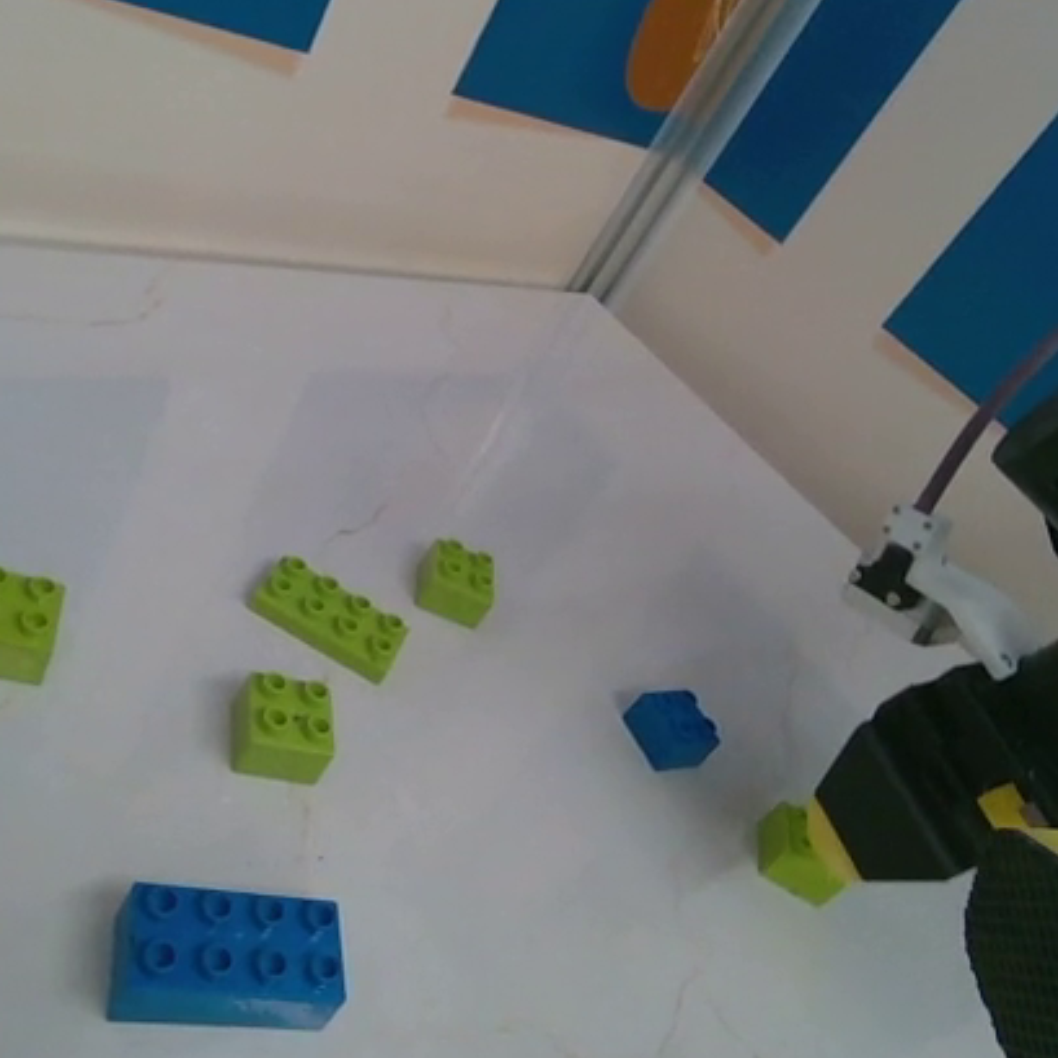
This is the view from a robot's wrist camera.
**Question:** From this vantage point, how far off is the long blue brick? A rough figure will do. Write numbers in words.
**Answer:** Twenty-eight centimetres

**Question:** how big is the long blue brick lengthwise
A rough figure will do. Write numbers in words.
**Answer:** Seven centimetres

